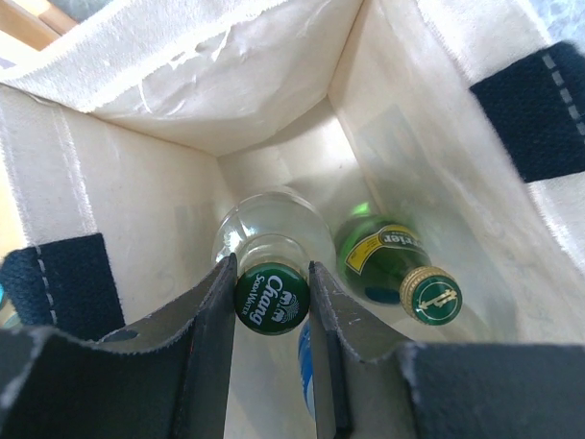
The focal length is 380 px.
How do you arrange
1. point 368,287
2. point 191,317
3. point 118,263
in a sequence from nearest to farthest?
point 191,317 → point 118,263 → point 368,287

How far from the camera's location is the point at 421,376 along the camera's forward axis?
0.032 metres

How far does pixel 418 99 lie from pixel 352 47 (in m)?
0.058

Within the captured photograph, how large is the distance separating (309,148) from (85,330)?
0.274 meters

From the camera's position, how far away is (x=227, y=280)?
4.76 inches

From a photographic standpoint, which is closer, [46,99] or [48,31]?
[46,99]

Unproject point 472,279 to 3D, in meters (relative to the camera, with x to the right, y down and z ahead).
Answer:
(0.120, 0.040, 0.251)

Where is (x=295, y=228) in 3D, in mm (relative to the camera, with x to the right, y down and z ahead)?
(1, 4, 169)

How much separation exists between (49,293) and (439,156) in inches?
6.84

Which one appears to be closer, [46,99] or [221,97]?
[46,99]

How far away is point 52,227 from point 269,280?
2.74 inches

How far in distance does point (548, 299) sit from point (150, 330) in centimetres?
17.3

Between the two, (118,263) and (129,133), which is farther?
(129,133)

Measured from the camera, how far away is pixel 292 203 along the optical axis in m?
0.176

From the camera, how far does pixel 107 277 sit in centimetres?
13.0

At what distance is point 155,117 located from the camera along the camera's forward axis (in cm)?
16.2

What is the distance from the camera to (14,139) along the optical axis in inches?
4.30

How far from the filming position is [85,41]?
108 millimetres

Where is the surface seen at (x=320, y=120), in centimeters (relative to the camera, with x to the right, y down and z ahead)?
(2.6, -9.3, 35.4)

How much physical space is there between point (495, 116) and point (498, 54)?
0.020 m

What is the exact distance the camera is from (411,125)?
19.8 cm

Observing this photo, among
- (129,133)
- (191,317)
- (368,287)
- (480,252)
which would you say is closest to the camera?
(191,317)

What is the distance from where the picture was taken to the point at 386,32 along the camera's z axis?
0.157m
